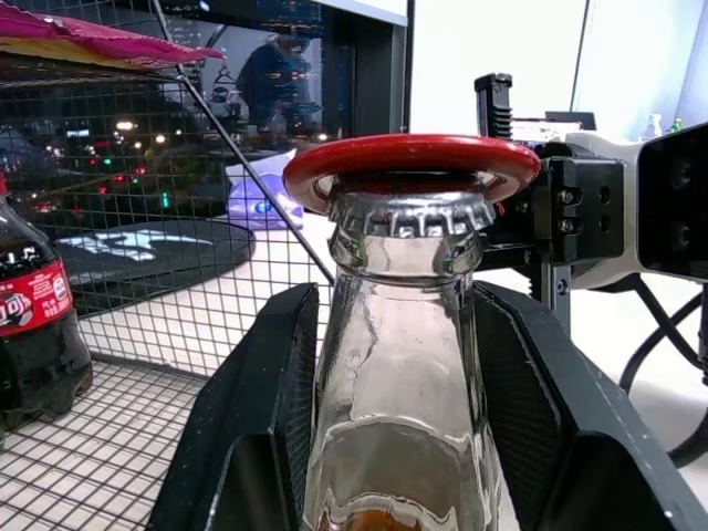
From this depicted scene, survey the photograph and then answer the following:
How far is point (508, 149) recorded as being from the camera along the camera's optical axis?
0.071 m

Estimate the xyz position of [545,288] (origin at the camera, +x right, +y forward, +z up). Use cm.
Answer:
(7.2, 16.3, -0.9)

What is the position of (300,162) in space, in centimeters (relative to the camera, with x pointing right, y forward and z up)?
(-1.0, 7.7, 1.8)

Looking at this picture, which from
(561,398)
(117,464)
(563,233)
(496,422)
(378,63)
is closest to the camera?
(561,398)

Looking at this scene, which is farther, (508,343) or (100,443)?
(100,443)

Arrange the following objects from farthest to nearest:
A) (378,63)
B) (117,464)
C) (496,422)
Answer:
1. (378,63)
2. (117,464)
3. (496,422)

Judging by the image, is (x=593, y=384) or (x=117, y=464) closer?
(x=593, y=384)

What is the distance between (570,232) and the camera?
155 mm

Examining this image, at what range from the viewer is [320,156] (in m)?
0.074

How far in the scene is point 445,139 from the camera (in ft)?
0.227

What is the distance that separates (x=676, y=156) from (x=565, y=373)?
12.3 centimetres

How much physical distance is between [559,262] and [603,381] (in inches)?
4.03

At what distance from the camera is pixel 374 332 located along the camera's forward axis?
3.30 inches

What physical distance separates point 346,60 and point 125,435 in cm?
96.7

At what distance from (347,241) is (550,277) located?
0.365 ft

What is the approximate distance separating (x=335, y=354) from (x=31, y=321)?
9.32 inches

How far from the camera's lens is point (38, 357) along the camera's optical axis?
0.820 feet

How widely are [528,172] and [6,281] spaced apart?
10.57 inches

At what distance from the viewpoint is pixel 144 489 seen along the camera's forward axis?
213 millimetres

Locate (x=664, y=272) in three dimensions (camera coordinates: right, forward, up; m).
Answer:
(0.109, 0.151, -0.003)

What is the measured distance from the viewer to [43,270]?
9.77 inches

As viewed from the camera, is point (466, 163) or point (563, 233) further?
point (563, 233)

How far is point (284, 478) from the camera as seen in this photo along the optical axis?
0.216ft
